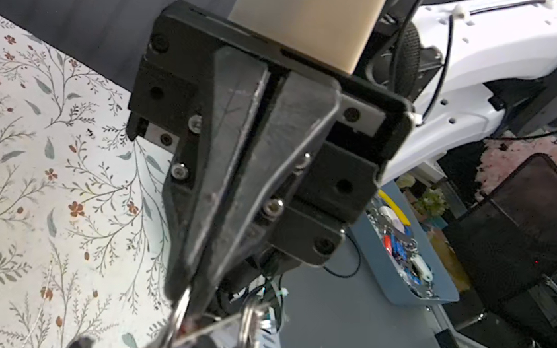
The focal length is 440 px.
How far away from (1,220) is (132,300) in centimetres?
14.7

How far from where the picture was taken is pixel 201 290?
0.376ft

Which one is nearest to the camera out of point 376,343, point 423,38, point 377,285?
point 423,38

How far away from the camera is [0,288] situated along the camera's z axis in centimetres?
33.5

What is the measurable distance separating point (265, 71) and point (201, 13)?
1.60 inches

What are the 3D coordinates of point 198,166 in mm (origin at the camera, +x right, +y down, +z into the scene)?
(-24, -2, 134)

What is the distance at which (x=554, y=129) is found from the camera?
1.539 feet

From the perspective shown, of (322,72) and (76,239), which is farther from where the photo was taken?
(76,239)

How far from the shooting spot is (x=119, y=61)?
2.202 feet

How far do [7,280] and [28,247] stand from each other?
1.52 inches

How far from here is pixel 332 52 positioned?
180mm

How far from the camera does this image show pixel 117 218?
18.91 inches

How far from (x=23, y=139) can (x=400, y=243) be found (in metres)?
0.70

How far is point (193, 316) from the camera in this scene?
0.411 feet

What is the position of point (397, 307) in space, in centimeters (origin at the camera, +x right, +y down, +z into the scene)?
(17.0, 19.2, 83.7)

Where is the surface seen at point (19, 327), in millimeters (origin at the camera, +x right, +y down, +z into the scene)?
(-205, 118, 332)

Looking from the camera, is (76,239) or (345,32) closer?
(345,32)

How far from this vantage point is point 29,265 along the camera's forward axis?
36.6 cm

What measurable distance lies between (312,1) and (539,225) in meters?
2.48

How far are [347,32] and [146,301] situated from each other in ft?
1.18

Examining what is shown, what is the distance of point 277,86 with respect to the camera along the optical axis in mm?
155

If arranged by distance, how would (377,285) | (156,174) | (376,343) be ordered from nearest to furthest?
1. (156,174)
2. (376,343)
3. (377,285)

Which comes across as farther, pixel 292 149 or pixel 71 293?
pixel 71 293
